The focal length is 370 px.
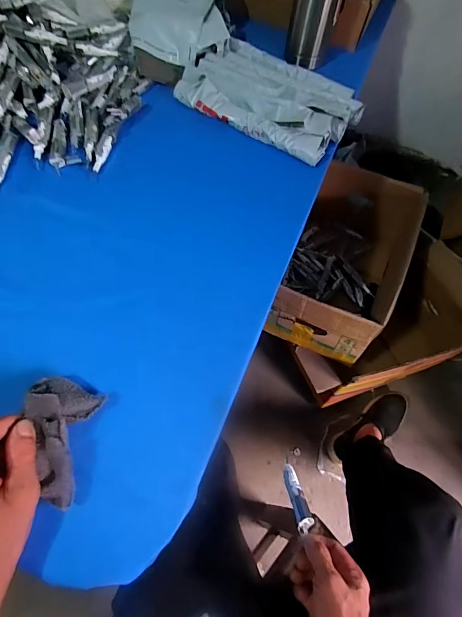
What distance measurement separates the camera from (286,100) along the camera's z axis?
56.5 centimetres

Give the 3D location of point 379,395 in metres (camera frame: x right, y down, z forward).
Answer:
(0.430, 0.253, 1.060)

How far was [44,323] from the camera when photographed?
1.510 feet

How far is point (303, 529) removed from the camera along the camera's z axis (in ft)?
1.543

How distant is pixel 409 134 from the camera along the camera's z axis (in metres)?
1.057

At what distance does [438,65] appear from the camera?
3.013ft

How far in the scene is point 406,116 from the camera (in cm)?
102.1

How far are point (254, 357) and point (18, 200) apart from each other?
0.709 meters

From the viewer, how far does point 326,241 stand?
101.7 cm

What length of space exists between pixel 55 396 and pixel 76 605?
2.687ft

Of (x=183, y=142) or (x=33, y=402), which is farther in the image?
(x=183, y=142)

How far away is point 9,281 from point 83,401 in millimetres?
203

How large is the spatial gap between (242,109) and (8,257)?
1.355 feet

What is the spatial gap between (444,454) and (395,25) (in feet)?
3.543

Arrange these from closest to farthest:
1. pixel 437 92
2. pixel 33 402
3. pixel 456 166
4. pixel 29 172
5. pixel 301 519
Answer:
1. pixel 33 402
2. pixel 301 519
3. pixel 29 172
4. pixel 437 92
5. pixel 456 166

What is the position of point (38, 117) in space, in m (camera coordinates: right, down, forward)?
(-0.300, -0.298, 0.570)

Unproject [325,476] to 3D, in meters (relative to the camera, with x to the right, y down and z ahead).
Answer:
(0.248, 0.442, 0.962)

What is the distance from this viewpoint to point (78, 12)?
24.80 inches

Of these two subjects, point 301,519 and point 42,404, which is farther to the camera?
point 301,519

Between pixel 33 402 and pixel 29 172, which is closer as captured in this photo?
pixel 33 402

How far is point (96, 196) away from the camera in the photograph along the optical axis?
541mm

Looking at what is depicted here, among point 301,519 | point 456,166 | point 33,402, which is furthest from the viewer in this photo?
point 456,166

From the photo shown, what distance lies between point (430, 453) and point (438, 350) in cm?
28.3
